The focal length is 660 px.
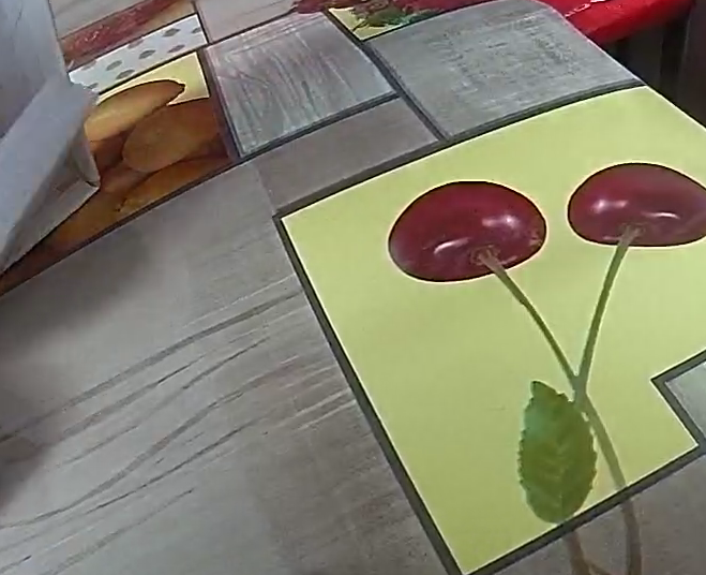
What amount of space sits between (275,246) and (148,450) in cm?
6.6

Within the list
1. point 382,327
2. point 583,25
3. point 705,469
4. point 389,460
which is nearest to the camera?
point 705,469

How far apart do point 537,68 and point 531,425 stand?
0.145m

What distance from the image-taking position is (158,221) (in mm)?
208

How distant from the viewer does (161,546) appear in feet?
0.415

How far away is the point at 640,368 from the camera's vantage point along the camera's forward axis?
126 mm

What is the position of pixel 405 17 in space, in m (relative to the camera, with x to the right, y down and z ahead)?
(0.016, -0.115, 0.266)

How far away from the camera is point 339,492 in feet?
0.409

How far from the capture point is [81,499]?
0.460ft

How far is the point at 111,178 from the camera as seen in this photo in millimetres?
238

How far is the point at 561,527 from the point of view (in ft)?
0.352

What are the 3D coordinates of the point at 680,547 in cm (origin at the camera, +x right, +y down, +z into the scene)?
(5.6, 4.5, 9.8)

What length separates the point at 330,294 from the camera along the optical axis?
0.165 metres

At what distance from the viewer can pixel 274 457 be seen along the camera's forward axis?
13.4cm

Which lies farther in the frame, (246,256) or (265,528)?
(246,256)

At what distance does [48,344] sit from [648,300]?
0.540 ft

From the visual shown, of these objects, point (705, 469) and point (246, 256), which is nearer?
point (705, 469)

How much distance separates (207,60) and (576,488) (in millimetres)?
253

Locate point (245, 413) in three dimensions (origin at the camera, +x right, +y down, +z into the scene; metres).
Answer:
(-0.024, 0.027, 0.145)

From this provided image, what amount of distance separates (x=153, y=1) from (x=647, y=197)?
1.141 ft

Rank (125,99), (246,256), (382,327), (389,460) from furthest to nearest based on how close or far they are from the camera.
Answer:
(125,99), (246,256), (382,327), (389,460)

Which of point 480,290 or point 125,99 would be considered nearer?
point 480,290

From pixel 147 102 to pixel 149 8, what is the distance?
0.144 metres
